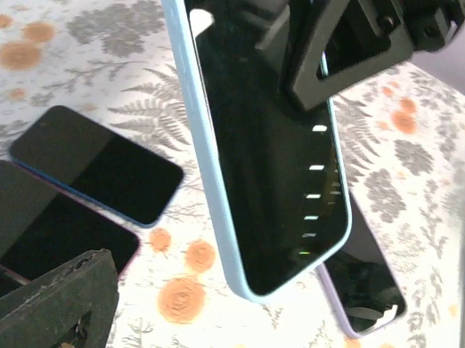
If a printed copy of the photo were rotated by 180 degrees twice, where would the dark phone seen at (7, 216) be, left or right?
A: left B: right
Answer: A
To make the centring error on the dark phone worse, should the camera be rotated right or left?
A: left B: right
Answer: B
